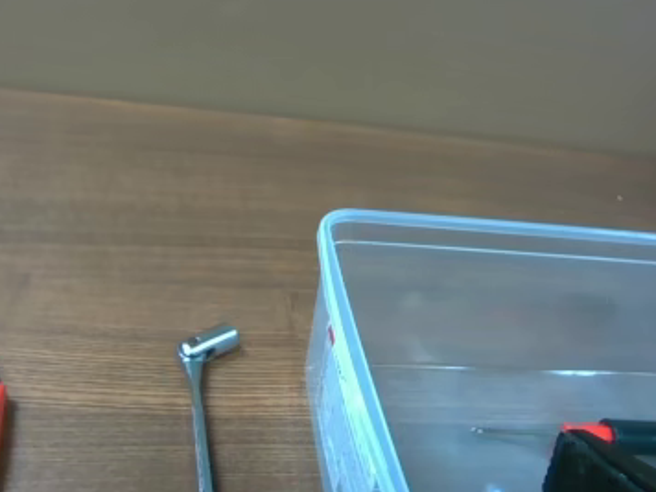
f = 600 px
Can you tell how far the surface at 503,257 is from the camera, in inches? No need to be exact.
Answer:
Roughly 13 in from the viewpoint.
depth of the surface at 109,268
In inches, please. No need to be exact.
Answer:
15 in or so.
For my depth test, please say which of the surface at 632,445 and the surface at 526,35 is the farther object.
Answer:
The surface at 526,35 is deeper.
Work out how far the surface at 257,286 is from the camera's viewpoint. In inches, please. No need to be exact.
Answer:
Looks like 15 in.
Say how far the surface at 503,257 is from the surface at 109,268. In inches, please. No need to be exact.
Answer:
Best guess: 9 in.
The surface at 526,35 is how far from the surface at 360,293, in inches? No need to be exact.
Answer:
It comes to 17 in.
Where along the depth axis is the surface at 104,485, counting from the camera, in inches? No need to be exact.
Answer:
Maybe 10 in.
